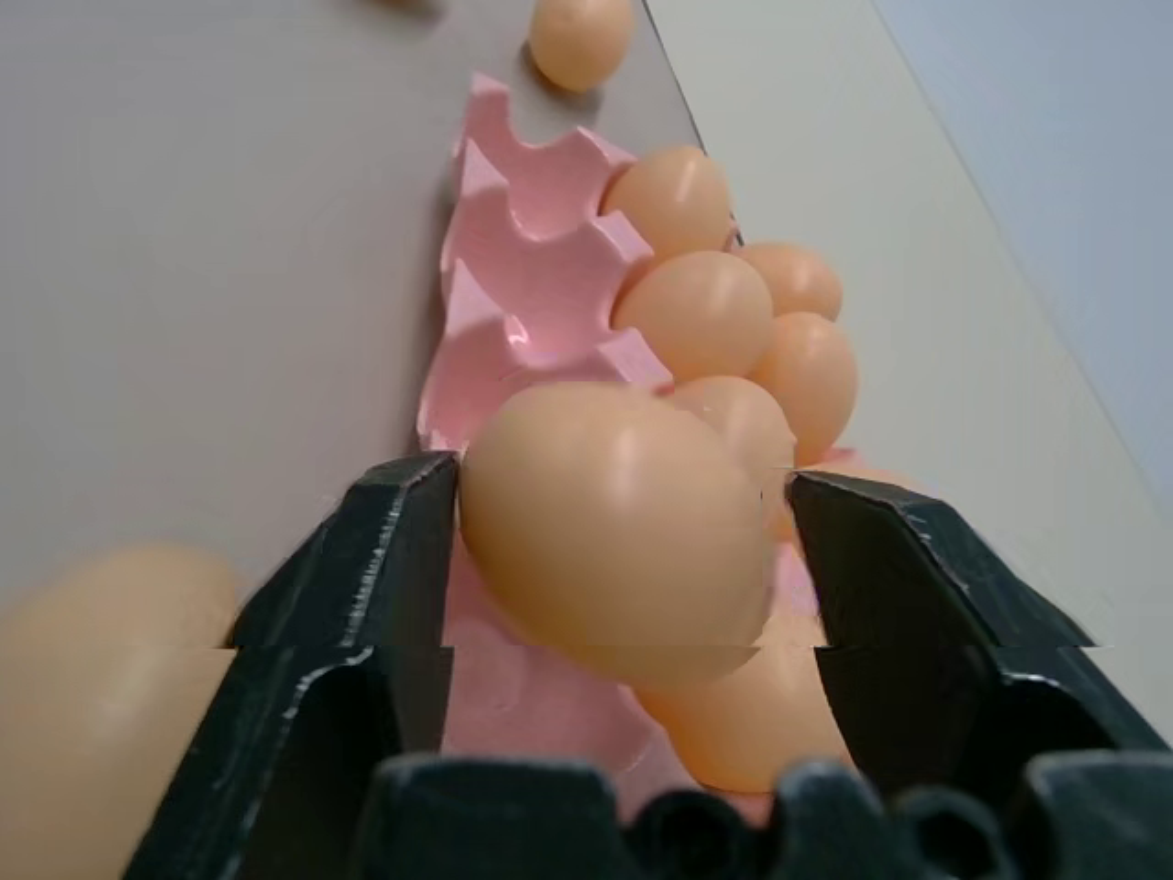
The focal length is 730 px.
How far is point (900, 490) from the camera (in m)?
0.09
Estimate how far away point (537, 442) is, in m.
0.09
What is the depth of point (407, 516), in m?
0.08
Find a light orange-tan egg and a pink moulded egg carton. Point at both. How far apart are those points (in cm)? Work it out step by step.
Light orange-tan egg: pixel (580, 37), depth ≈ 26.3 cm
Pink moulded egg carton: pixel (536, 266), depth ≈ 20.0 cm
Difference in the image plane ≈ 10.0 cm
Depth difference = 26.3 - 20.0 = 6.3 cm
Distance = √(difference in the image plane² + depth difference²) = √(10.0² + 6.3²) = 11.8 cm
